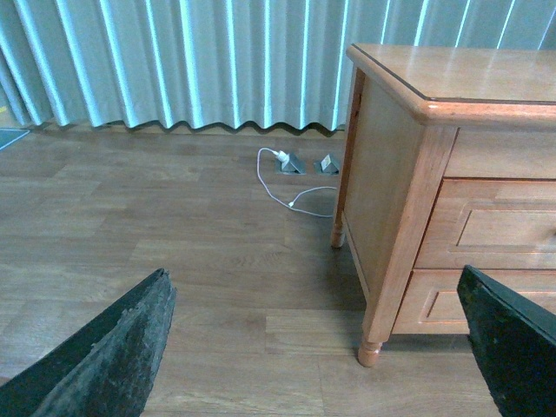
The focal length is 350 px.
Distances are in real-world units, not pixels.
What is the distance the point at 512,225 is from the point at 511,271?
0.087m

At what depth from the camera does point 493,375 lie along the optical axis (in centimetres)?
8.5

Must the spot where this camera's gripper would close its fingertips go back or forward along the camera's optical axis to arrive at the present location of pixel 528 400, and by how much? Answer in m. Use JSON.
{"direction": "back", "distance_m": 0.027}

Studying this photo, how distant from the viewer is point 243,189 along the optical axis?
4.082ft

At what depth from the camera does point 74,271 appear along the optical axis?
0.879m

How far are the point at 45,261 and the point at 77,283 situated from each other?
0.147 meters

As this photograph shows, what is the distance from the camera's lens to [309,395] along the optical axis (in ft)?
2.037

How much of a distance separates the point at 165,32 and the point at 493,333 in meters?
1.659

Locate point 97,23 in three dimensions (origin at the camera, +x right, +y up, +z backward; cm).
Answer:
(-74.8, 79.1, -142.5)

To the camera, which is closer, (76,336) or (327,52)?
(76,336)

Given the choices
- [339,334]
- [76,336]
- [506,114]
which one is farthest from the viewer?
[339,334]

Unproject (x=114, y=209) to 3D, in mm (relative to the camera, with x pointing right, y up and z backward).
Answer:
(-528, 12, -1113)

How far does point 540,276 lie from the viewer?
0.513 meters

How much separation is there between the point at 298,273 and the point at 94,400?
83.7cm

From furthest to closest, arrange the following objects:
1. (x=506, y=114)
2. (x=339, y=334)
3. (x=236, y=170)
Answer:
(x=236, y=170), (x=339, y=334), (x=506, y=114)

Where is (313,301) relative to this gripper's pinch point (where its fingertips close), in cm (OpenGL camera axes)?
(7.4, -18.3, -71.0)

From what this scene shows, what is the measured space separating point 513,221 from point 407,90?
0.233 meters

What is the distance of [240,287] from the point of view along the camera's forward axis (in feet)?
2.770

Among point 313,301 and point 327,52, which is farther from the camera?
point 327,52

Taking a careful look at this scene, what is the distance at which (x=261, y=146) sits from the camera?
62.38 inches

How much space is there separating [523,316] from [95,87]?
1.859 metres

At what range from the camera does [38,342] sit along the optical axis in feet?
2.306

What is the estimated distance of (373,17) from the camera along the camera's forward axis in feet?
4.674

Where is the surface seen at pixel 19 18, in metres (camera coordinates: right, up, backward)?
(-1.060, 0.800, -1.415)

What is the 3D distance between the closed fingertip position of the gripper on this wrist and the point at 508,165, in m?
0.419

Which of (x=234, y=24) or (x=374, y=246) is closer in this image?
(x=374, y=246)

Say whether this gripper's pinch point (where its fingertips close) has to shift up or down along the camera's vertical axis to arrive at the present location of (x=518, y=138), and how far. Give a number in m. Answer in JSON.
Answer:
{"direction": "up", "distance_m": 0.107}
